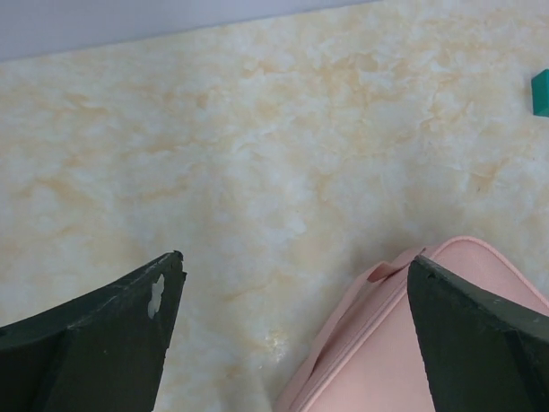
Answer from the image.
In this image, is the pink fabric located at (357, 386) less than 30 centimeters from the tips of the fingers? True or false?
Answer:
true
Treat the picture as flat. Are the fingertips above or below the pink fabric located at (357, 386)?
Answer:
above
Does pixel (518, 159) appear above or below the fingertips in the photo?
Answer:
above
